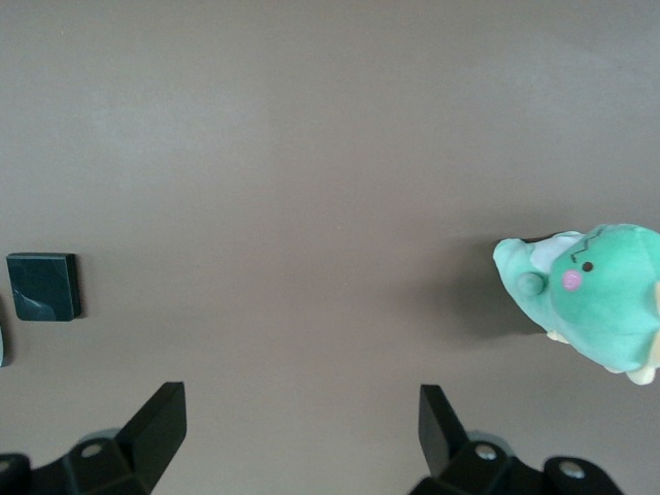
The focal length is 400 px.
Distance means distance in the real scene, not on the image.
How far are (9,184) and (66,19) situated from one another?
20.1 centimetres

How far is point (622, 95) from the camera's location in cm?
43.3

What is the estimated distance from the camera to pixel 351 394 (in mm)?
520

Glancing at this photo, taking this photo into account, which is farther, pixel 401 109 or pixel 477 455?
pixel 401 109

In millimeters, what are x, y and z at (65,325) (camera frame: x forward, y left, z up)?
(508, 343, -98)

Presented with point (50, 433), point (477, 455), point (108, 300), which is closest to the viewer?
point (477, 455)

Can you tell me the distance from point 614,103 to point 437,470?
1.562 ft

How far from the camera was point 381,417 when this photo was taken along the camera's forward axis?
52.6 centimetres

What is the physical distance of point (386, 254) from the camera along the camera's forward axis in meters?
0.477

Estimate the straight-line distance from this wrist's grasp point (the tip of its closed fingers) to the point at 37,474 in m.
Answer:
0.089

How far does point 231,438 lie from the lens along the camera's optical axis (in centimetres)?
53.8

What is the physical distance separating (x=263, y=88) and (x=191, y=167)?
4.82 inches

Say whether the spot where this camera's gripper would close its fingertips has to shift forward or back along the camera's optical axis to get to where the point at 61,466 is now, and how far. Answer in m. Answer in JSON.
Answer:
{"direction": "back", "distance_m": 0.063}

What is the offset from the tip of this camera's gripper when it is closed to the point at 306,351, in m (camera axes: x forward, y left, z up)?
(0.344, 0.022, -0.070)

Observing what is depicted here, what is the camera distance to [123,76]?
0.440 metres

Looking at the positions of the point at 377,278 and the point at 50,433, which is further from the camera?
the point at 50,433

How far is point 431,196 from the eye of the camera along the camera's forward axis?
461 millimetres

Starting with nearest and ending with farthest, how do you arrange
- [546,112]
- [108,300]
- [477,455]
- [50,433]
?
[477,455], [546,112], [108,300], [50,433]

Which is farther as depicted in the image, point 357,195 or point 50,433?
point 50,433

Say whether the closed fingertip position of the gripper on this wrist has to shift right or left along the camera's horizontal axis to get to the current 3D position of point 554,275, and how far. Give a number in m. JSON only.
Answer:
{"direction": "right", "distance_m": 0.208}

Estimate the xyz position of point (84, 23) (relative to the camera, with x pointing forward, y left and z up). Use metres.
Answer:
(0.429, 0.270, 0.245)

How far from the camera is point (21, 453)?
546mm

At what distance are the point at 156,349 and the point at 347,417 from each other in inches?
10.39

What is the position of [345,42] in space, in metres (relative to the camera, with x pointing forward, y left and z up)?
(0.428, -0.014, 0.222)

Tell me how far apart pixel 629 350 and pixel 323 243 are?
0.308 m

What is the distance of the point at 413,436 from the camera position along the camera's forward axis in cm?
53.2

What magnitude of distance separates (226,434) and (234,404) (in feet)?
0.158
